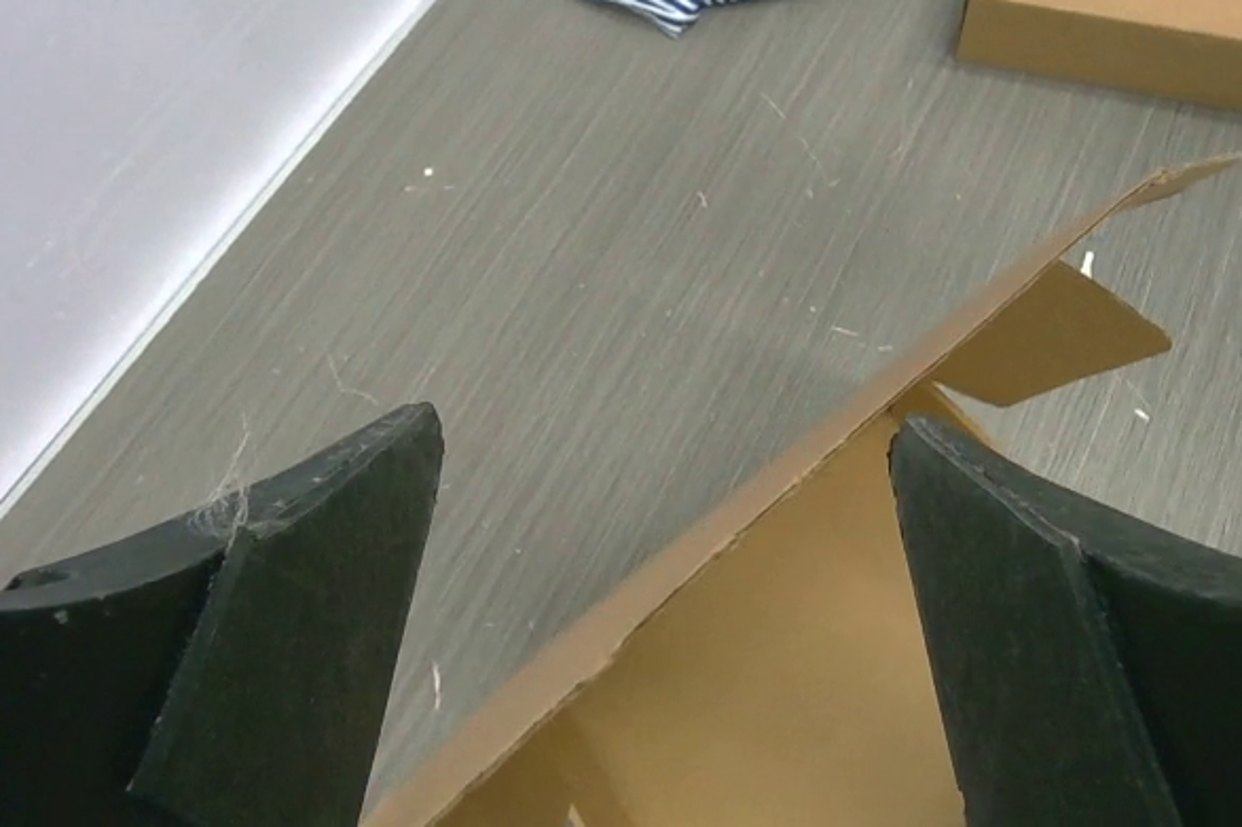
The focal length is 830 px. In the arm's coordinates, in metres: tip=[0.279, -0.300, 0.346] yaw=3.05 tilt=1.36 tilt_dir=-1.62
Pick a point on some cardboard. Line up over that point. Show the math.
Cardboard: pixel (745, 688)
Spot straight below the gripper: (766, 638)
Error right in the image ~ -0.011 m
Error up in the image ~ -0.025 m
Image right, in the arm's axes = (cos(yaw), sin(yaw)) = (cos(3.05), sin(3.05)) = (-0.996, 0.091)
Image up, in the arm's axes = (-sin(yaw), cos(yaw)) = (-0.091, -0.996)
Move = error right * image right + error up * image up = -0.011 * (-0.996, 0.091) + (-0.025) * (-0.091, -0.996) = (0.013, 0.024) m
New position = tip + move = (0.279, -0.300) + (0.013, 0.024) = (0.292, -0.276) m
Length of the move = sqrt(0.013**2 + 0.024**2) = 0.027 m
Lined up to begin with (within 0.02 m)? 0.027 >= 0.02, so no
